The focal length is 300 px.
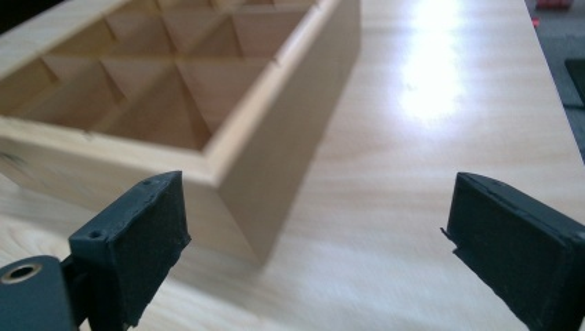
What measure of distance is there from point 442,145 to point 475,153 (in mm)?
20

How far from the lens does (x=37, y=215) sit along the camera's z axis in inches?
8.84

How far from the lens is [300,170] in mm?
191

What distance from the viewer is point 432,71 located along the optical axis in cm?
25.0

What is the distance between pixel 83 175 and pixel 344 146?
16.1 cm

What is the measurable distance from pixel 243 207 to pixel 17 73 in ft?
0.733

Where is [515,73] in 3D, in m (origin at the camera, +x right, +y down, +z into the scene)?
(0.172, -0.070, 0.228)

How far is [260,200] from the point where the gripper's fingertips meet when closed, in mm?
45

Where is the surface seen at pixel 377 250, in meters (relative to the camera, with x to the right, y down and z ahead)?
(0.045, 0.045, 0.159)

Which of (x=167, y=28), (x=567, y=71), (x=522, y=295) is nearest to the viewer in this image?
(x=522, y=295)

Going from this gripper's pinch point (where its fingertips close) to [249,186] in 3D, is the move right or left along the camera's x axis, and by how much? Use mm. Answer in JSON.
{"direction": "left", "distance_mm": 28}

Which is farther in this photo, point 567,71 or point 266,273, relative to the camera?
point 567,71

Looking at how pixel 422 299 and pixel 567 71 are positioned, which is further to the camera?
pixel 567 71

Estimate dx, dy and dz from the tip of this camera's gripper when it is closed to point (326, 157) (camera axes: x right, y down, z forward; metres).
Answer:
(0.015, -0.012, 0.096)

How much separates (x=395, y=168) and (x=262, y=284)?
107 millimetres

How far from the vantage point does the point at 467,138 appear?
197 mm

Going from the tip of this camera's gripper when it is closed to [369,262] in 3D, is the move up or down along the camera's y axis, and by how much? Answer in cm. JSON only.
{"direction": "down", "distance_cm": 4.4}

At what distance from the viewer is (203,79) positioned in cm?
18.9

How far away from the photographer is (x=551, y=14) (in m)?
1.472

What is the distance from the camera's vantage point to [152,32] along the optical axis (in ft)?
0.803

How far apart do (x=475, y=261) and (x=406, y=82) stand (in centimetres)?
19.5

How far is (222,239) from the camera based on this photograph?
6.13 inches

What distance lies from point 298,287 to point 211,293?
1.85 inches

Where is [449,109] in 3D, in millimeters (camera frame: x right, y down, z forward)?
(114, -40, 217)

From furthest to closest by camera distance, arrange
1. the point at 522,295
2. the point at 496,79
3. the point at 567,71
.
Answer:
the point at 567,71, the point at 496,79, the point at 522,295

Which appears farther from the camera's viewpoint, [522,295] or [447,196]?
[447,196]

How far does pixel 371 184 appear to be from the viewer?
7.37 inches
